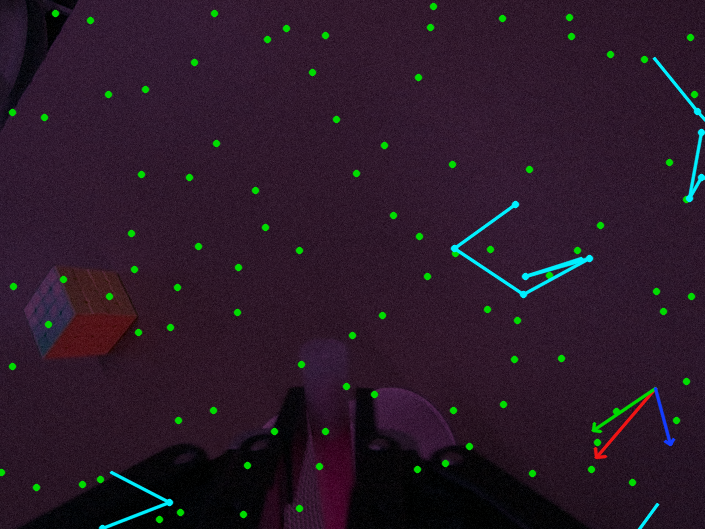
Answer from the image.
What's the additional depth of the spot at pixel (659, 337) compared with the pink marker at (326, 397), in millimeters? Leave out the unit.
70
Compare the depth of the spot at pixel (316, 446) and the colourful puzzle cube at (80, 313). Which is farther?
colourful puzzle cube at (80, 313)
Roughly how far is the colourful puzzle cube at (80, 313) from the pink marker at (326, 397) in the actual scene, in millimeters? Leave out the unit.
308
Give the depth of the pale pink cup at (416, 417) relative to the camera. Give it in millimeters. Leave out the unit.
256
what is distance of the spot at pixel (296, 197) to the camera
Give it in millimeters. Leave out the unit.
331
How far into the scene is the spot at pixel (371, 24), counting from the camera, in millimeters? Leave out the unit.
316
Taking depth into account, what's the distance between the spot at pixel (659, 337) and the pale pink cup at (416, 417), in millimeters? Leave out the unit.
136
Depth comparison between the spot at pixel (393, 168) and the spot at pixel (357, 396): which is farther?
spot at pixel (393, 168)
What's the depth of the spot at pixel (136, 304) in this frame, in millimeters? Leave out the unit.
408
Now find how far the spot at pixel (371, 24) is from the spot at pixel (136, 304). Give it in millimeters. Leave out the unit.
324
